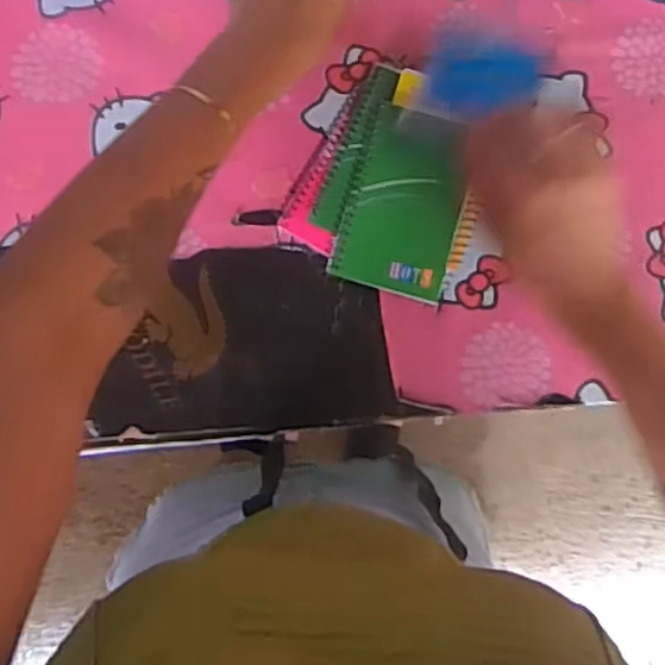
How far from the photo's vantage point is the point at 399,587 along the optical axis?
340 millimetres

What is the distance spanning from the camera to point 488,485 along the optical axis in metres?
1.506

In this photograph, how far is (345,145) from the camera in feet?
1.816

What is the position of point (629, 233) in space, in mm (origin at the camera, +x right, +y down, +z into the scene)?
(229, -76, 565)

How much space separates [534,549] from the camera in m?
1.527

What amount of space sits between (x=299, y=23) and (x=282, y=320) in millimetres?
218

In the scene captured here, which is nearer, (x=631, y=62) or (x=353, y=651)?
(x=353, y=651)

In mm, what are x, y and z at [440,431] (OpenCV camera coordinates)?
(209, 177, 1485)

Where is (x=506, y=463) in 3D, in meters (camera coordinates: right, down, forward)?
(0.333, 0.238, 1.487)

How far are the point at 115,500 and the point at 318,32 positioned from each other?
1172 millimetres

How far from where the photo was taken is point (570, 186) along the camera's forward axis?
435 mm

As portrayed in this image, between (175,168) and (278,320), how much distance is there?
7.06 inches

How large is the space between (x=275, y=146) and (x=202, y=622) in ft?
1.234

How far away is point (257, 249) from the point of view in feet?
1.907

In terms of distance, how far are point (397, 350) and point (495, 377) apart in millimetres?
75

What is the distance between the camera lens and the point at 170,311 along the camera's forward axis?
23.20 inches

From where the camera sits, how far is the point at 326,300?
58.1 centimetres

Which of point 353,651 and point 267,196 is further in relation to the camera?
point 267,196

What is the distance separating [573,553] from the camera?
1498 mm

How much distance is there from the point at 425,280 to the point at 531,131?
5.61 inches
